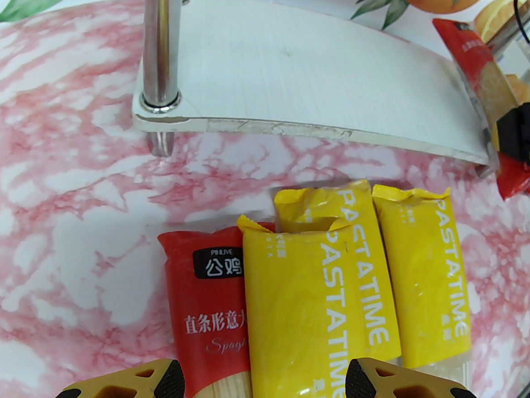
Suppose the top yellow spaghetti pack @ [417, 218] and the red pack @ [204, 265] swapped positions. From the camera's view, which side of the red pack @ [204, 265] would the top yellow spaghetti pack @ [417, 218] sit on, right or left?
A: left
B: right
A: left
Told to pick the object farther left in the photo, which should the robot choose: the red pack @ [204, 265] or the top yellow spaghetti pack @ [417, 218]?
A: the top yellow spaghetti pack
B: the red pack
B: the red pack
